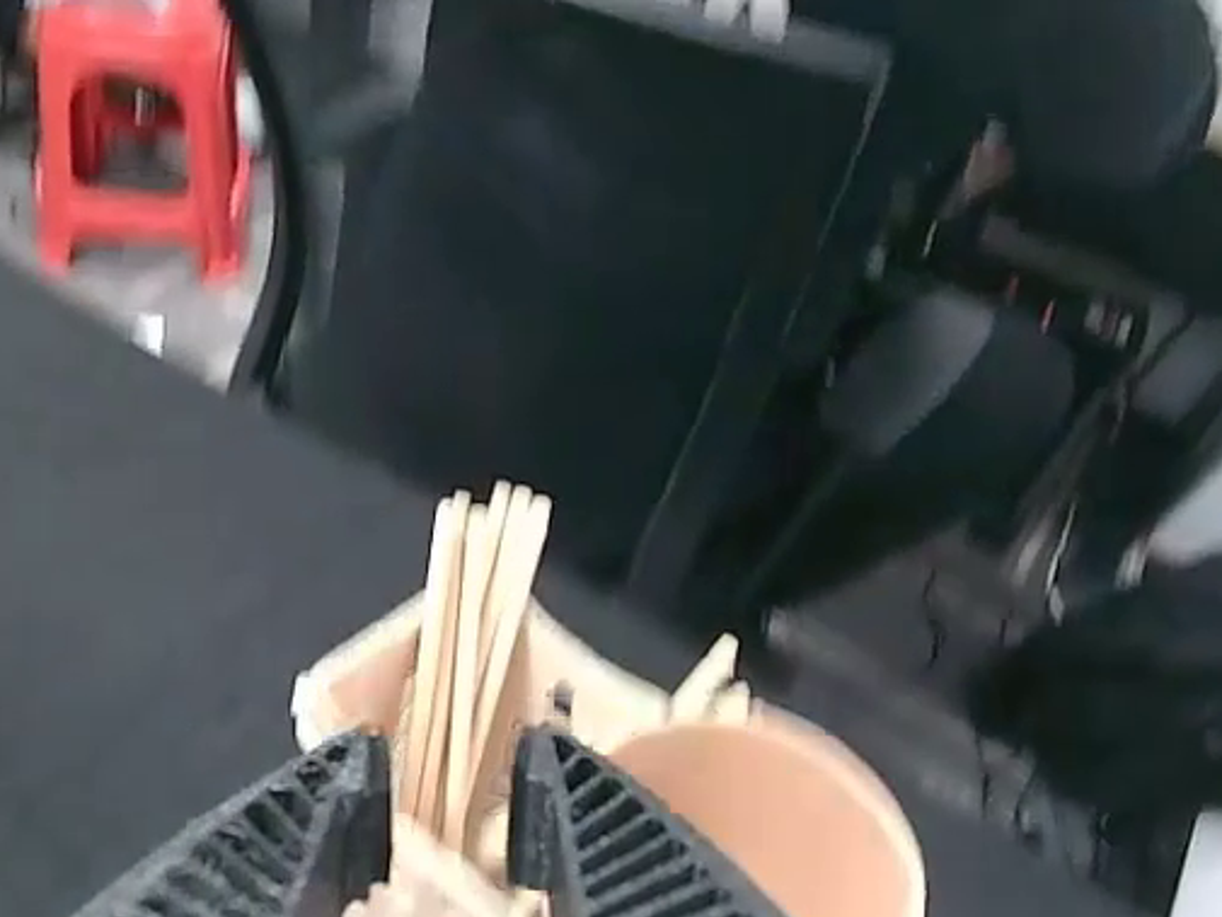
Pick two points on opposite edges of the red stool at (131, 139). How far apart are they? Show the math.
Actual span: about 31.5 cm
Opposite edges: (39, 139), (238, 139)
Apparent span = 238 - 39 = 199 px
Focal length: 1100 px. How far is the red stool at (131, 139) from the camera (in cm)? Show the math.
Depth = focal length * actual span / apparent span = 1100 * 31.5 / 199 = 174.1 cm
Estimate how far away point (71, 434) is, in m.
0.522
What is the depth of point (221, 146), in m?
1.776
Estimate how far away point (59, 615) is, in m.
0.456
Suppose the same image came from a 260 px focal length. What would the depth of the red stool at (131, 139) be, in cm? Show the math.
Depth = focal length * actual span / apparent span = 260 * 31.5 / 199 = 41.2 cm
